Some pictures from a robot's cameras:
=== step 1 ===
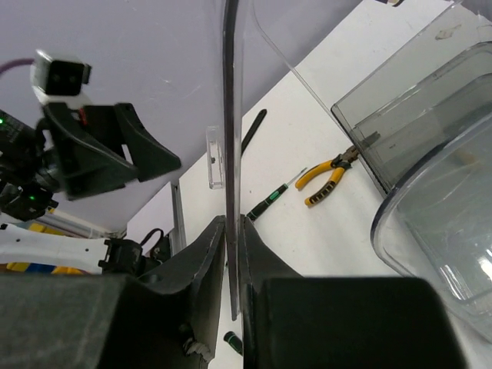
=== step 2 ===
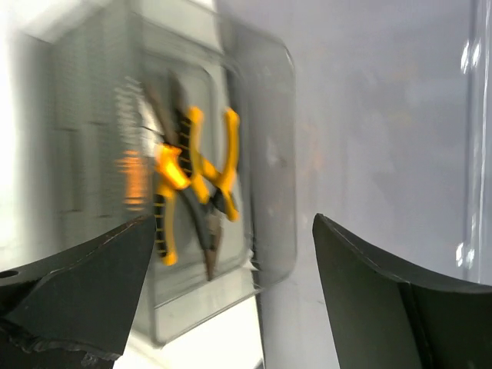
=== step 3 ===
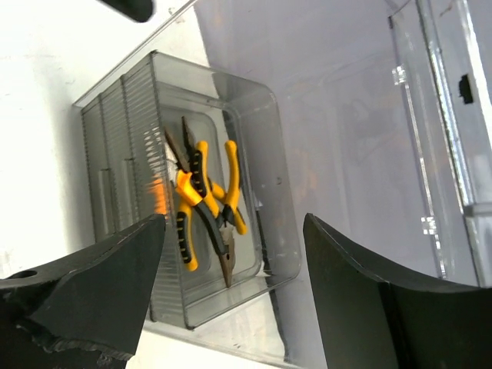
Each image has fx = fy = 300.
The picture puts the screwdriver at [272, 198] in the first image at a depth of 58 centimetres.
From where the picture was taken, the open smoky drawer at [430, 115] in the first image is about 37 centimetres away.
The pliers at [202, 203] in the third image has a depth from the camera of 30 centimetres.
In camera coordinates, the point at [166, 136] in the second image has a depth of 24 centimetres.
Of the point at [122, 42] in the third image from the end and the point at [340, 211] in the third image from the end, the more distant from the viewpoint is the point at [122, 42] in the third image from the end.
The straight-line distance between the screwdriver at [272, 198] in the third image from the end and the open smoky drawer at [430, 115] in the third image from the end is 30 centimetres.
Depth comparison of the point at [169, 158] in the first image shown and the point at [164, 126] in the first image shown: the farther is the point at [164, 126] in the first image shown.
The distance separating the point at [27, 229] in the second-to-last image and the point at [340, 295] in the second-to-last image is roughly 29 centimetres.
